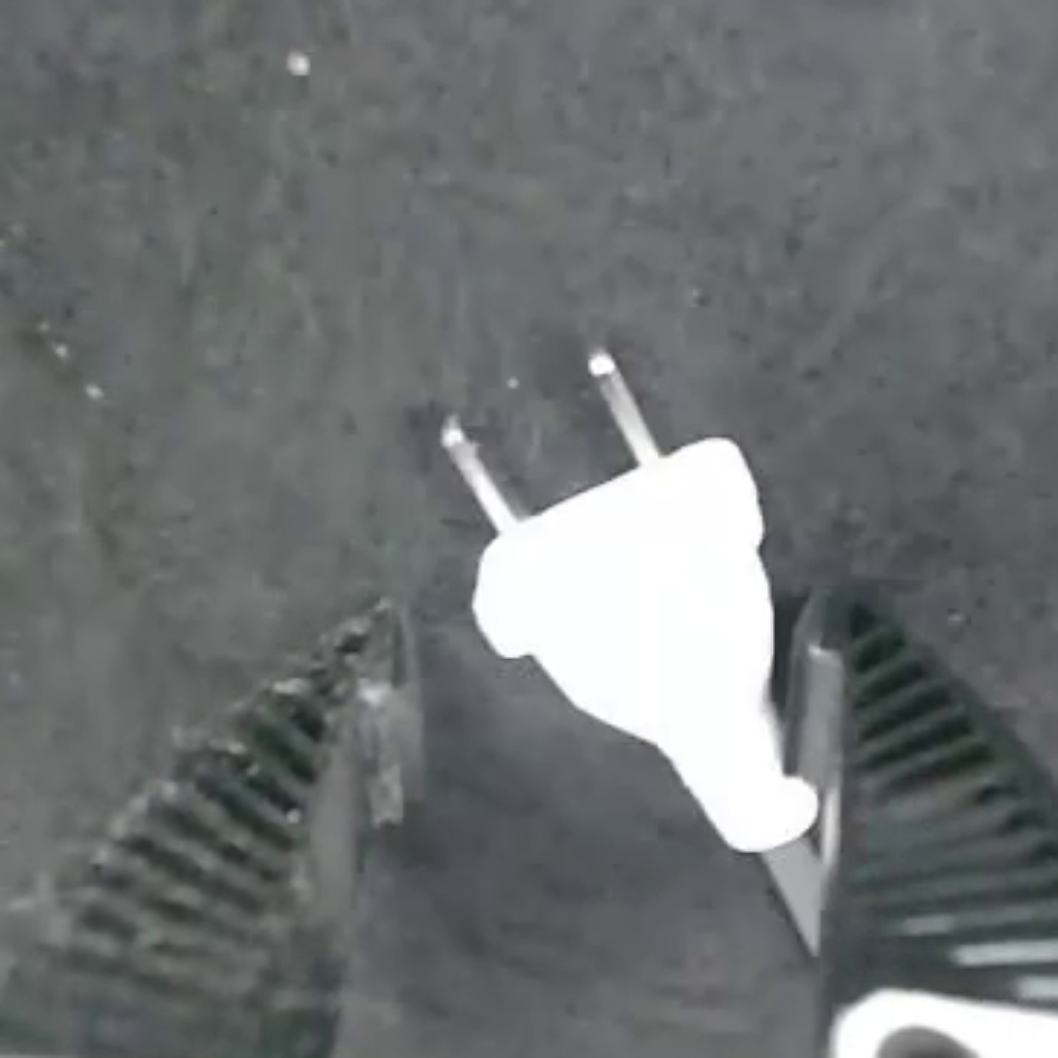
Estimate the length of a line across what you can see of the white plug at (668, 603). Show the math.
Actual size ≈ 2.6 cm
Edge pixels: (488, 638), (767, 584)
Apparent size = √((767 - 488)² + (638 - 584)²) = 284 px
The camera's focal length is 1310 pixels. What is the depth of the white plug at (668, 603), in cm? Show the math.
Distance from the camera = focal length · actual size / apparent size = 1310 · 2.6 / 284 = 12.0 cm
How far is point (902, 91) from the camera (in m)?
0.096
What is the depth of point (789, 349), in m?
0.106
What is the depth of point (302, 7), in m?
0.096
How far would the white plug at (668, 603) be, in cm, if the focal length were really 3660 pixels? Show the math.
Distance from the camera = focal length · actual size / apparent size = 3660 · 2.6 / 284 = 33.5 cm
